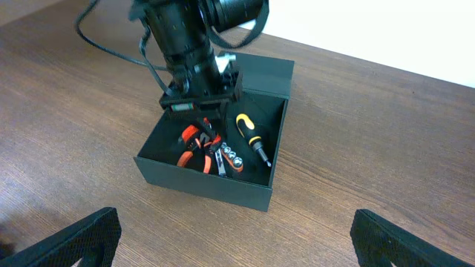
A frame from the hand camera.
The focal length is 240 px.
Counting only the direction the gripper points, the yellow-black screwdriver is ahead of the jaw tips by 0.340m.
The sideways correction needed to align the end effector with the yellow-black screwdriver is 0.019m right.
